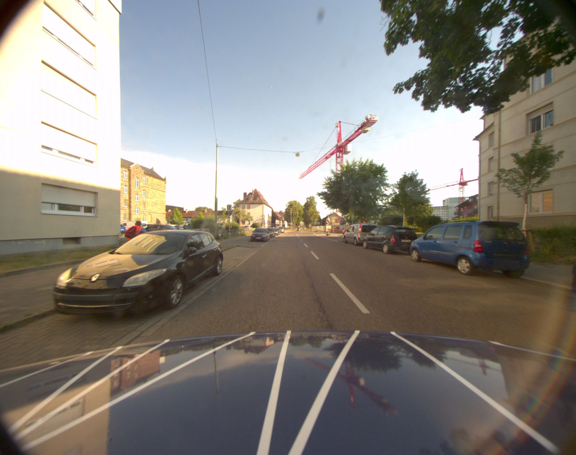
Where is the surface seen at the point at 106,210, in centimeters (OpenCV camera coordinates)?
(-1089, -112, 1208)

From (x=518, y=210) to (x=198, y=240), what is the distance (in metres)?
23.1

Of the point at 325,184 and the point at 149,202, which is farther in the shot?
the point at 149,202

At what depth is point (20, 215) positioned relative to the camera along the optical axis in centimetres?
839

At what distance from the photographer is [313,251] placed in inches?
563

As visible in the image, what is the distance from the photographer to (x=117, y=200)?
42.0 ft

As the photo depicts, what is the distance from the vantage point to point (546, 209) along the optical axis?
47.3 ft

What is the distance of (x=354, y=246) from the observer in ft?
52.0

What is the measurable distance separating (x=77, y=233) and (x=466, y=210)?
95822 mm

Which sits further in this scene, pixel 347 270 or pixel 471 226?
pixel 471 226

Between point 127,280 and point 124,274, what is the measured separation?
0.80 feet

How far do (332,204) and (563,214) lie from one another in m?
18.9

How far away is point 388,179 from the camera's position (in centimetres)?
2698

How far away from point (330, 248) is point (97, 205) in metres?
15.2

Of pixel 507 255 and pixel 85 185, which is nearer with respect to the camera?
pixel 507 255

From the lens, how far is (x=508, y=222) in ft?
54.8

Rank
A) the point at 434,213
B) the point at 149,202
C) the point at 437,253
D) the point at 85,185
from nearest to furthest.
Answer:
the point at 437,253
the point at 85,185
the point at 434,213
the point at 149,202

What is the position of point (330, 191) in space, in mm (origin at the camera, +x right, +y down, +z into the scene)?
(5810, -5394, 28483)

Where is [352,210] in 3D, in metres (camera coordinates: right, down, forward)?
(8.59, -2.65, 27.27)

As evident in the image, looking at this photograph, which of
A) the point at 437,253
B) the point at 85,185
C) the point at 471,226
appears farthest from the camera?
the point at 471,226

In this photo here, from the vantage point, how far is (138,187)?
2266 inches

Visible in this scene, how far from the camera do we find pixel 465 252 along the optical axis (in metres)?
6.10

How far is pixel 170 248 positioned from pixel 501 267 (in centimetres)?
959
